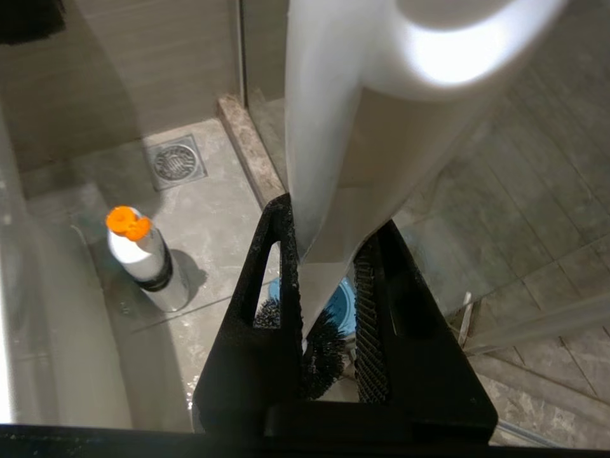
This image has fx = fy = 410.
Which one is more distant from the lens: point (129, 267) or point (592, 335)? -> Point (592, 335).
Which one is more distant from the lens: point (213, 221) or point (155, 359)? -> Point (213, 221).
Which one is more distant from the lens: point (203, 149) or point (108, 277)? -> Point (203, 149).
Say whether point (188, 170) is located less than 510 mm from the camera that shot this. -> No.
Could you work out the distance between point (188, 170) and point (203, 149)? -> ~54 mm.
